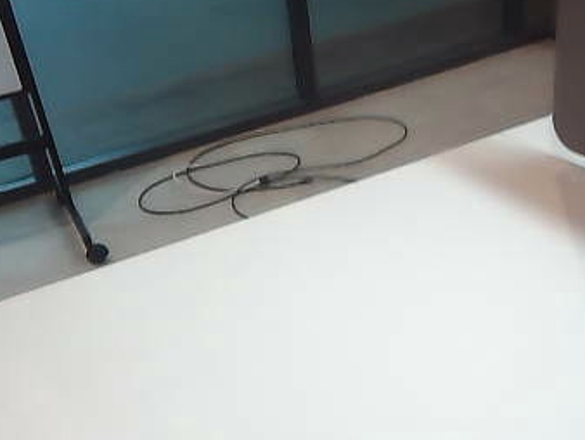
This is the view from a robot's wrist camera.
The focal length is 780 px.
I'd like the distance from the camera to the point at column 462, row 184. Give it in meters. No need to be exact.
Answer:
Roughly 0.87 m.
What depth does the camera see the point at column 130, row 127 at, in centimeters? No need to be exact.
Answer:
Somewhere near 274 cm.
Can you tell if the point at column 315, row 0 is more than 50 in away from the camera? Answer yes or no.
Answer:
yes
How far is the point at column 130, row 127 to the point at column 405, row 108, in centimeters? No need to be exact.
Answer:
roughly 101 cm
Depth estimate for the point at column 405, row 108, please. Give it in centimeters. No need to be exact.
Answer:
About 294 cm.
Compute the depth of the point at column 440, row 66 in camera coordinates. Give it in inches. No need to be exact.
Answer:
The point at column 440, row 66 sits about 127 in away.
